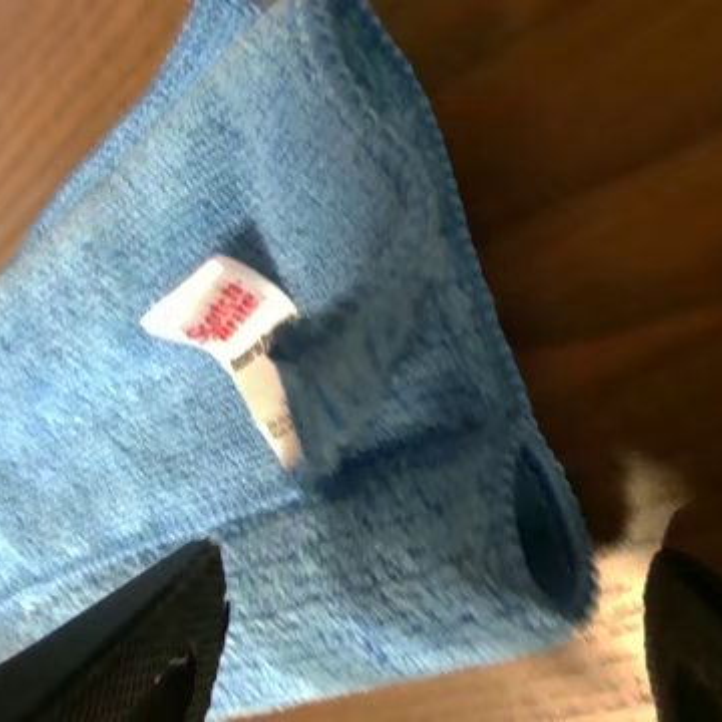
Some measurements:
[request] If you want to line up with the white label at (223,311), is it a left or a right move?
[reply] Left, judging by the image.
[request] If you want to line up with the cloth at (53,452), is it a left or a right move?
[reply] Left, judging by the image.
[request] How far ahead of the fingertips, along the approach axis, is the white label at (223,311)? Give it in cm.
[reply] Something like 3.3 centimetres.
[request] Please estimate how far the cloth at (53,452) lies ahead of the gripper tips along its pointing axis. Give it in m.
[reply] That'd be 0.051 metres.
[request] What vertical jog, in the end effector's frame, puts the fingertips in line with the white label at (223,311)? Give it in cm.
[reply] You'd move 3.2 centimetres up.
